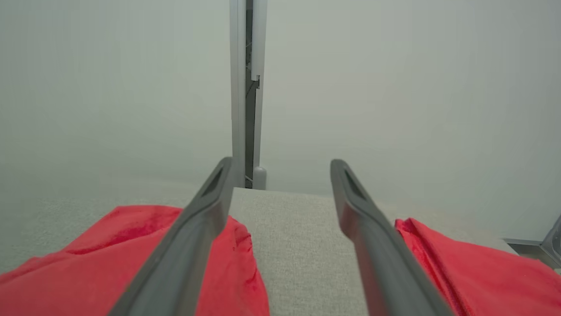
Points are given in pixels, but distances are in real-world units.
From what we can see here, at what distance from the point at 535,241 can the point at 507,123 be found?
18.01 inches

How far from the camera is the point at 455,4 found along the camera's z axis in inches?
19.50

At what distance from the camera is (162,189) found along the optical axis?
0.378 metres

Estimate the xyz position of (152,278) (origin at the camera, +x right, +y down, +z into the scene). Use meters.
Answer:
(-0.031, 0.029, 0.056)

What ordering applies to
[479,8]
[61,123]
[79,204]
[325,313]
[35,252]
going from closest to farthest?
[325,313], [35,252], [79,204], [479,8], [61,123]

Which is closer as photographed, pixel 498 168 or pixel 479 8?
pixel 479 8

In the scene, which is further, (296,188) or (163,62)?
(296,188)

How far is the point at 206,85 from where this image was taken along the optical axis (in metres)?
0.607

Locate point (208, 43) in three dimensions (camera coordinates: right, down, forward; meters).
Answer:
(-0.168, -0.266, 0.571)

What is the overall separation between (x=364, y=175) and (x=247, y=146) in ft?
1.128

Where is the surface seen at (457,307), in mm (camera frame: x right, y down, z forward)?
(144, 122, 176)

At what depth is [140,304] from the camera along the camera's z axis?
0.050 metres

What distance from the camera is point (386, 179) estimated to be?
2.185 feet

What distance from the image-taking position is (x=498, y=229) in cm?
69.2

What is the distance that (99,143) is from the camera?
2.275 feet

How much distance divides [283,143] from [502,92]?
0.549m

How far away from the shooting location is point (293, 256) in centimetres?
25.9

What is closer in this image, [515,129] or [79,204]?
[79,204]

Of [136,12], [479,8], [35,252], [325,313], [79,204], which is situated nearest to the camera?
[325,313]

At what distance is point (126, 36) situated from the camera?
0.579 metres

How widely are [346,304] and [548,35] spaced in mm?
730

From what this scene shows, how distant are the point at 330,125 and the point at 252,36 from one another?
0.284 metres

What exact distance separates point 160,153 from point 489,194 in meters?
0.958
